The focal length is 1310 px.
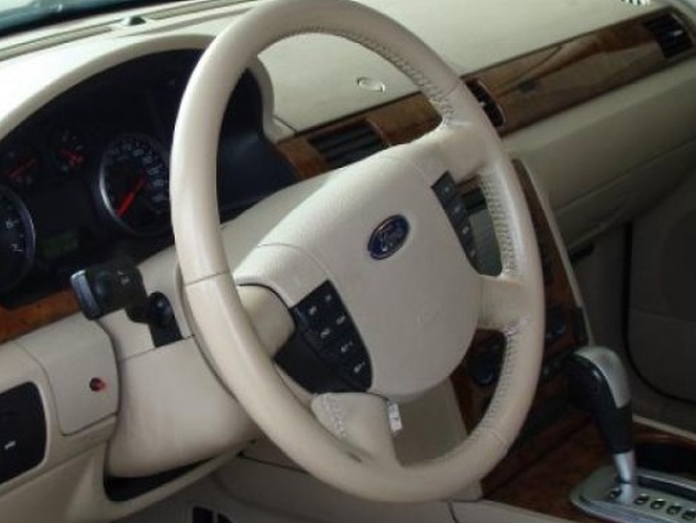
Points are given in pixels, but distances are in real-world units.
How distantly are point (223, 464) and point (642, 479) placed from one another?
64 cm

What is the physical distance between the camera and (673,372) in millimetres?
3373

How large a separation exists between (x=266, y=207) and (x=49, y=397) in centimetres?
36

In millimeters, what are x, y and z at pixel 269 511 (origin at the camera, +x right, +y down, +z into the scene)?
(-128, 405, 2143)

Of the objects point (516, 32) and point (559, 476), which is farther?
point (516, 32)

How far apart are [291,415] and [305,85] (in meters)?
0.98

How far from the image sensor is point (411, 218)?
5.10ft

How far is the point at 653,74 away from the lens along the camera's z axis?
3.02m

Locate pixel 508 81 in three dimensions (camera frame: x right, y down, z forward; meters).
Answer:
(0.32, -0.36, 2.62)

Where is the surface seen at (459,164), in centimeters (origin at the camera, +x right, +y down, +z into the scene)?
(14, -12, 168)

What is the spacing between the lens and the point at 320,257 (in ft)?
4.82

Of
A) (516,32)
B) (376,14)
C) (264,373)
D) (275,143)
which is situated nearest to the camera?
(264,373)

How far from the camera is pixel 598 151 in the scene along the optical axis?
9.22 feet

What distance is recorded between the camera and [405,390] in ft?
5.00

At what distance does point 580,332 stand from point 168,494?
86cm

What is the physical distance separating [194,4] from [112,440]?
42.4 inches

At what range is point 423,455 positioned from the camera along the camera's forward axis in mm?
1932

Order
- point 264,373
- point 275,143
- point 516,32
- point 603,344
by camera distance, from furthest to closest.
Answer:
point 603,344 → point 516,32 → point 275,143 → point 264,373

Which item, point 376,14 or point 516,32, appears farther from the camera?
point 516,32

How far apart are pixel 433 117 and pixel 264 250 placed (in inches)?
37.6

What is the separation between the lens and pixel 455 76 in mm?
1712

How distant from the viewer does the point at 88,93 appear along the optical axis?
5.67 feet

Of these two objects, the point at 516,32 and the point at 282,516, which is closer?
the point at 282,516
